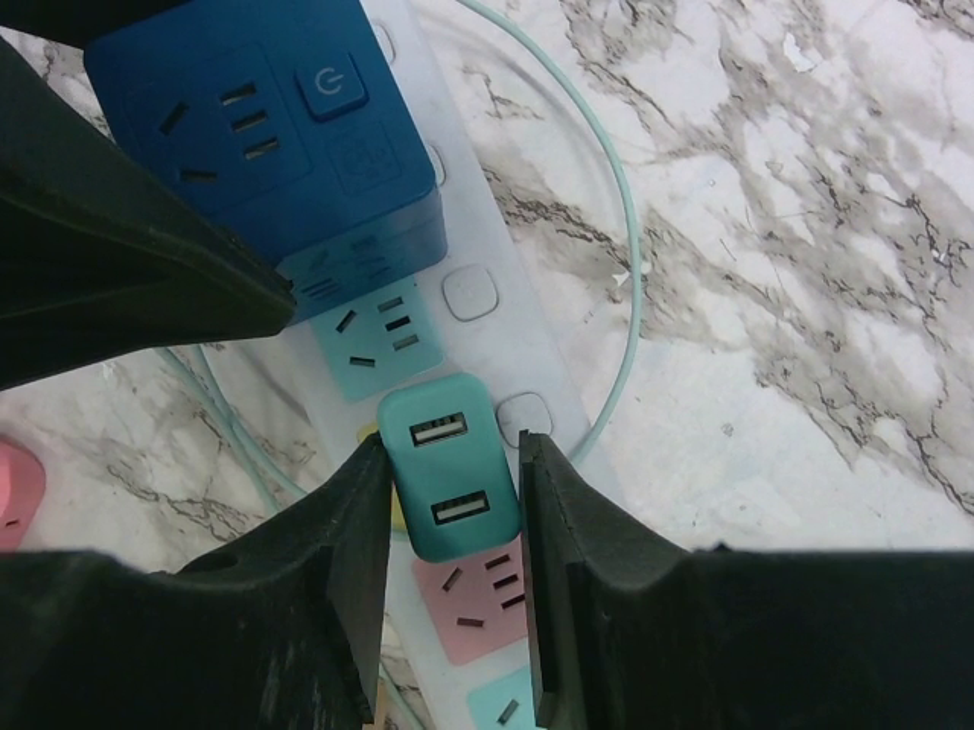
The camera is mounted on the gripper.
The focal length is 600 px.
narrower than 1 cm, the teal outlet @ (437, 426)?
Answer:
nope
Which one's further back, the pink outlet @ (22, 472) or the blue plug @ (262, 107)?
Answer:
pink outlet
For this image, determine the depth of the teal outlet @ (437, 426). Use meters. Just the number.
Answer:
0.134
